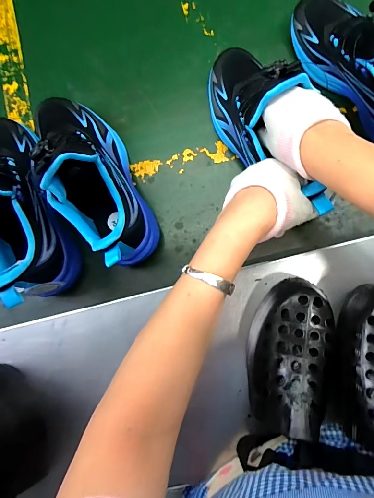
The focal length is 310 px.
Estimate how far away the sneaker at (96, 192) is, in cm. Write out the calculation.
Edges: (51, 98), (125, 266)
Real span across the line of sight ≈ 22.2 cm
Apparent span = sqrt((125 - 51)^2 + (266 - 98)^2) = 184 px
Depth = focal length * real span / apparent span = 310 * 22.2 / 184 = 37.4 cm
